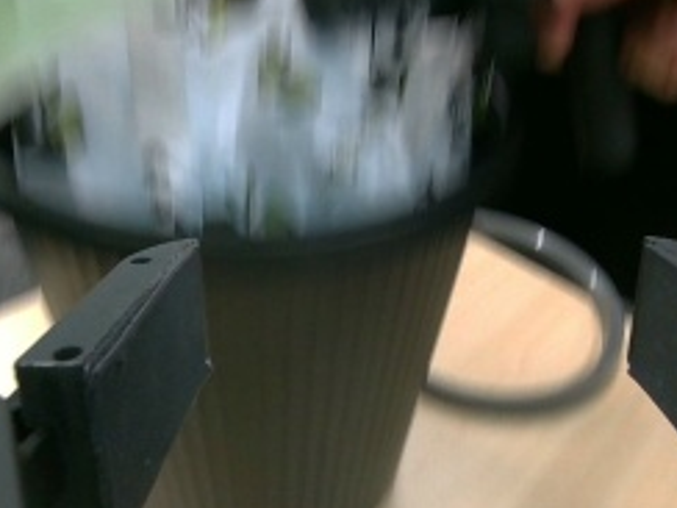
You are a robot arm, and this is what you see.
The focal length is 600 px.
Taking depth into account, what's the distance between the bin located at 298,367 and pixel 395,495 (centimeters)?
Best guess: 20.1 centimeters.
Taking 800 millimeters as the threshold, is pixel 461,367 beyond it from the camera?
no
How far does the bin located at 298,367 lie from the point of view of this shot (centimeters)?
Looks like 25.8 centimeters.
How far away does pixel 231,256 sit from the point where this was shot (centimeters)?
Approximately 21.8 centimeters.
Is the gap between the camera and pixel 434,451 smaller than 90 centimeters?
yes
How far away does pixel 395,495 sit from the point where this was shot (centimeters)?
Approximately 41.3 centimeters.
